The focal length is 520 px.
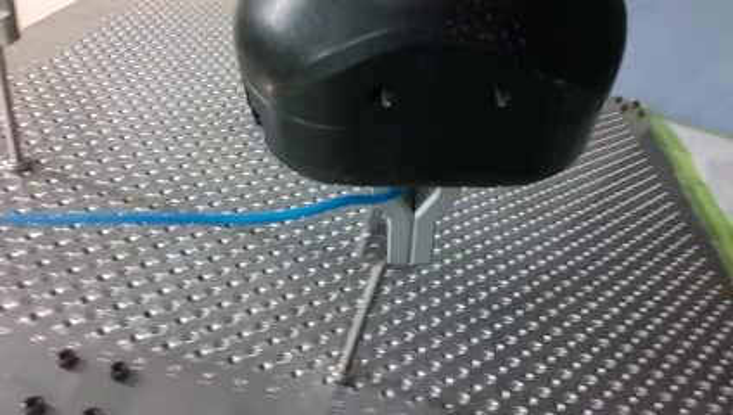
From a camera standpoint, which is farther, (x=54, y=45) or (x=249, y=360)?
(x=54, y=45)

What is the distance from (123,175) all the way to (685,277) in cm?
52.6

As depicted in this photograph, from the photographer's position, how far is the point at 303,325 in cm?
36.2

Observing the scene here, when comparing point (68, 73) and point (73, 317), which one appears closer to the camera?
point (73, 317)

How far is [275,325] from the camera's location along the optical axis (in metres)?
0.356

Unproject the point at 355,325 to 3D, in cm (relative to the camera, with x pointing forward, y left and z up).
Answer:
(31.1, 1.0, -6.1)

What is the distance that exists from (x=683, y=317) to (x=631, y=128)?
1.286ft

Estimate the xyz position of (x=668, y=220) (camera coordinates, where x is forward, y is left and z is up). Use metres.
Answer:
(0.593, -0.332, 0.004)

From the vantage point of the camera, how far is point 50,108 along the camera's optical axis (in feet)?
1.579

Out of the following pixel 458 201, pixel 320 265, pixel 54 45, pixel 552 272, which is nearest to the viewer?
pixel 320 265

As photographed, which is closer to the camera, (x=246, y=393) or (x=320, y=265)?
(x=246, y=393)

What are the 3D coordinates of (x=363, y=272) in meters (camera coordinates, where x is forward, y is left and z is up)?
(0.415, 0.007, -0.038)

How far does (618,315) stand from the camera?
448mm

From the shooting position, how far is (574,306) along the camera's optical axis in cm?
44.3

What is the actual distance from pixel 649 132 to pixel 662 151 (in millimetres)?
52

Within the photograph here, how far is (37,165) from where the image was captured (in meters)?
0.420

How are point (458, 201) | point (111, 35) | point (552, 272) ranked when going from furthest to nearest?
point (111, 35)
point (458, 201)
point (552, 272)

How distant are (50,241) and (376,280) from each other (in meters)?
0.236

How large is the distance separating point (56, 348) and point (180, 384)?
7.5 centimetres

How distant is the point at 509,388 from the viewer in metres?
0.364

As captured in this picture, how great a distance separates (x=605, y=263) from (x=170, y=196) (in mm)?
397

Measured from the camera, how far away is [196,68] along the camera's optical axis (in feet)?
1.974

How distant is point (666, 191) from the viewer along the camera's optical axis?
0.646m
